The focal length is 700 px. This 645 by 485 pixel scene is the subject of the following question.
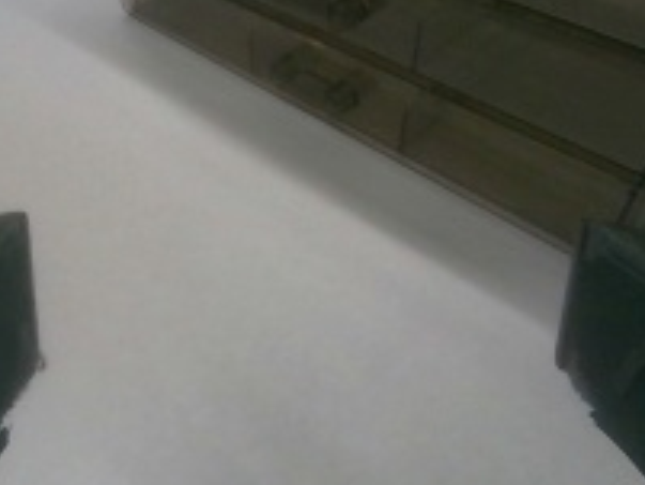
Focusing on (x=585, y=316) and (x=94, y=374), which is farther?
(x=94, y=374)

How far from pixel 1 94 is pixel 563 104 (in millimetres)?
213

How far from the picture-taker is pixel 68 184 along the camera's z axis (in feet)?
0.795

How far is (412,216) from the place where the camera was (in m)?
0.236

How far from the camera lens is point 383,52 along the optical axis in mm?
224

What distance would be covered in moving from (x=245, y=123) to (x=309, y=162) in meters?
0.033

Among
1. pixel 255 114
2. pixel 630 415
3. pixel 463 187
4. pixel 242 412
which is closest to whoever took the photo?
pixel 630 415

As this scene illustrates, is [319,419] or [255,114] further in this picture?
[255,114]

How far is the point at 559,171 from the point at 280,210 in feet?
0.285

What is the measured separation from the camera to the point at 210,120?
0.871 feet

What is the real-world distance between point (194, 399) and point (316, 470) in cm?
3.8

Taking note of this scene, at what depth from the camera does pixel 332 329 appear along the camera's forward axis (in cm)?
20.8

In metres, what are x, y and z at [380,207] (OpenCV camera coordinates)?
(0.019, -0.012, 0.238)

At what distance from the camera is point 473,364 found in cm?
20.2

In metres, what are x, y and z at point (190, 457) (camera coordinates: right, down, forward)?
(-0.035, 0.056, 0.181)

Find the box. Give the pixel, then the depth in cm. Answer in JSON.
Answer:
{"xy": [454, 11], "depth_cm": 20.0}

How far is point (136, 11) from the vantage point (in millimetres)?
303

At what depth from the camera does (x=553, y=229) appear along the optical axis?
225 mm
